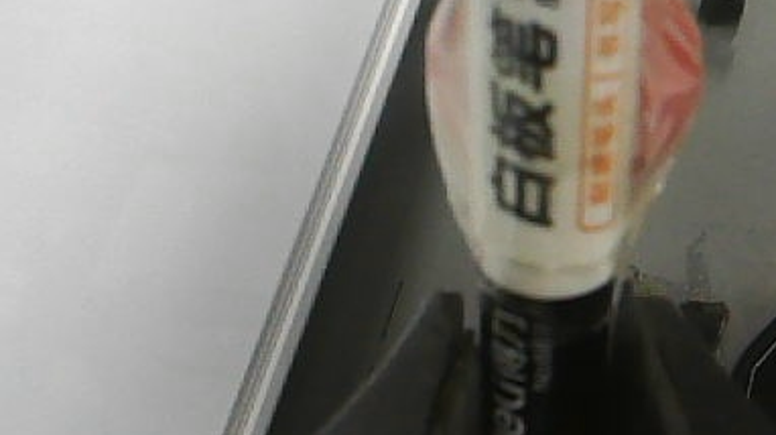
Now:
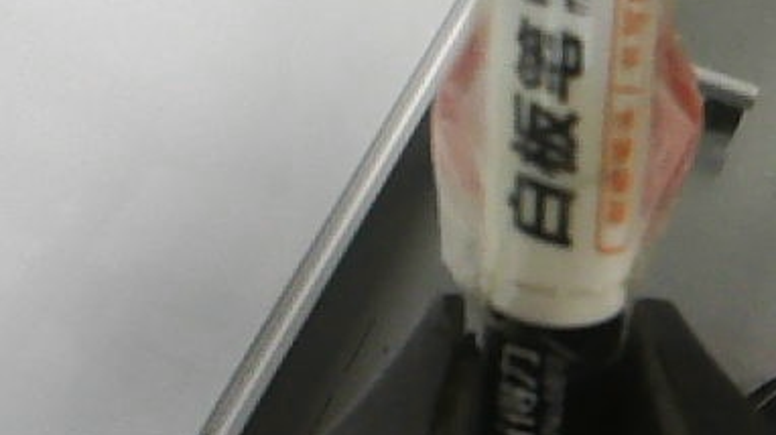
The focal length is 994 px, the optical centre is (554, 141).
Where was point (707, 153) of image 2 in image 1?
[715, 50]
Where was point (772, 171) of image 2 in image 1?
out of view
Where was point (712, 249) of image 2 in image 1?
[732, 147]
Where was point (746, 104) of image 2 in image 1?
out of view
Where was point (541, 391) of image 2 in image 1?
moved
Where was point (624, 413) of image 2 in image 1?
on the gripper
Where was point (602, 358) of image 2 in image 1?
on the gripper
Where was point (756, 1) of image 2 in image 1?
out of view
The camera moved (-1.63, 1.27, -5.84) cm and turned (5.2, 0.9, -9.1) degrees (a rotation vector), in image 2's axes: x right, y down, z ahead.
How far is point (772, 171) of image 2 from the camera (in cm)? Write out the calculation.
Match in image 1: out of view, so can't triangulate
Estimated depth: about 129.6 cm
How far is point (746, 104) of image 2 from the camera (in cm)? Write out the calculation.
Match in image 1: out of view, so can't triangulate
Estimated depth: about 121.6 cm
